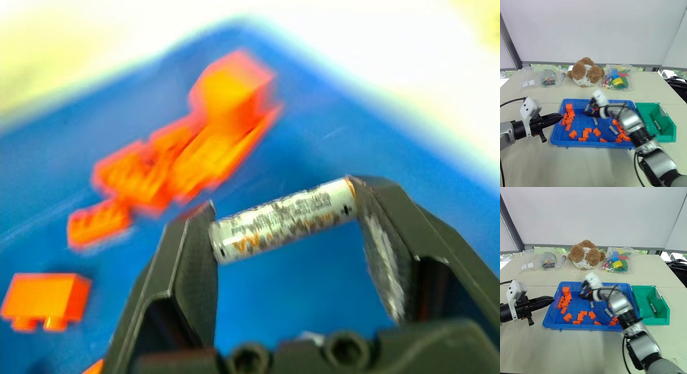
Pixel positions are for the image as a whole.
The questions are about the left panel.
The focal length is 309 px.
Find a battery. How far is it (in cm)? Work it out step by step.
Position in the image: (284, 220)
Opposite edges: (211, 246), (355, 196)
Size in the image = sqrt((355 - 211)**2 + (246 - 196)**2) = 152 px
Real size ~ 4.6 cm
Depth = focal length * real size / size in the image = 309 * 4.6 / 152 = 9.4 cm
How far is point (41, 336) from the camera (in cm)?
13.8
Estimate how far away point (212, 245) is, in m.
0.092
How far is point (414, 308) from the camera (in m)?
0.065
